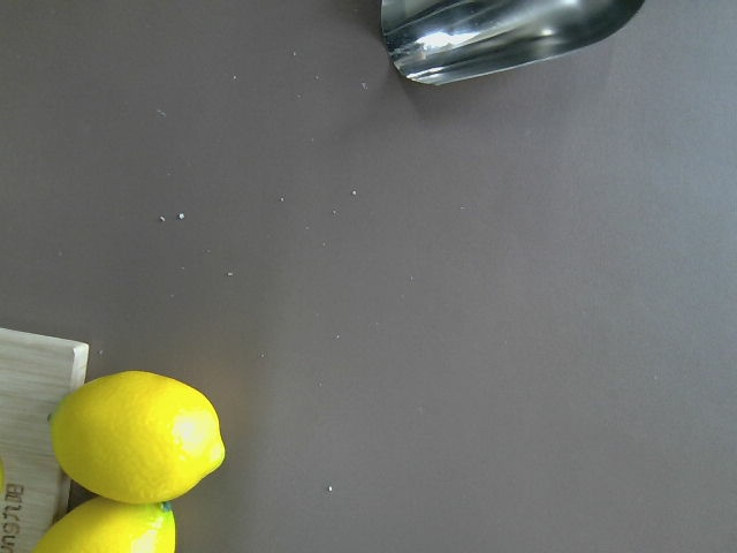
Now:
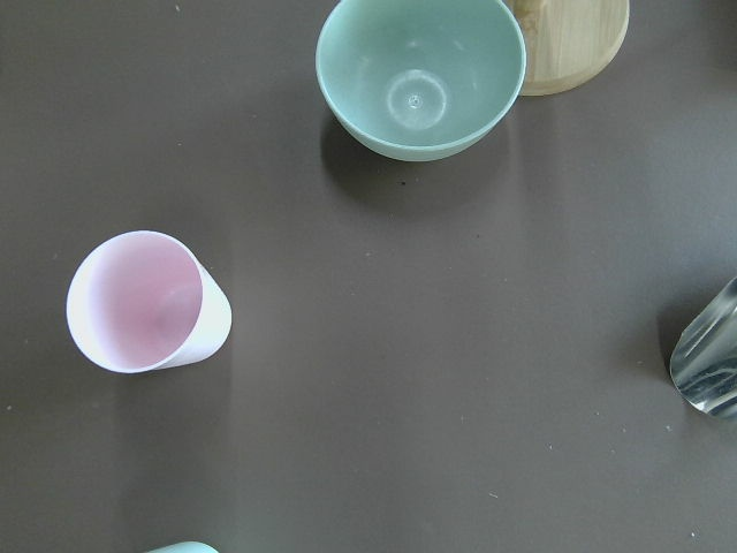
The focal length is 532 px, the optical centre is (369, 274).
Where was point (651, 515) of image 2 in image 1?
[318, 165]
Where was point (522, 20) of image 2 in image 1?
out of view
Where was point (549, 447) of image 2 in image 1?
[234, 77]
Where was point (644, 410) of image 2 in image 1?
[343, 62]
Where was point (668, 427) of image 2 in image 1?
[363, 85]
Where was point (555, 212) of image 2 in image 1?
out of view
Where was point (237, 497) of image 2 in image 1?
out of view
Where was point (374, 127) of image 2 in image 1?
out of view
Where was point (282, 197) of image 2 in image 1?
out of view
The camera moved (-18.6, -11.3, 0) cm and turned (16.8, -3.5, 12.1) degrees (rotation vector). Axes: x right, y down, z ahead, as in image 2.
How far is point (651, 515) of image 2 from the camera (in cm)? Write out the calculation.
In image 1: (318, 165)
Lens distortion: small
Corrected for the turn = (318, 165) rotated by (-16.8, 3.5, -12.1) degrees = (346, 331)
Parallax in x = 346 - 651 = -305 px
Pixels from centre = 346 - 369 = -23 px
Depth = (focal length × move right - pixels from centre × move ahead) / parallax = (532 × (-18.6) - (-23) × 0) / (-305) = (-9895.2 - 0) / (-305) = -9895.2 / (-305) = 32.4 cm
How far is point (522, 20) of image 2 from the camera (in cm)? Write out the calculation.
In image 1: out of view, so can't triangulate
Estimated depth ≈ 39.5 cm
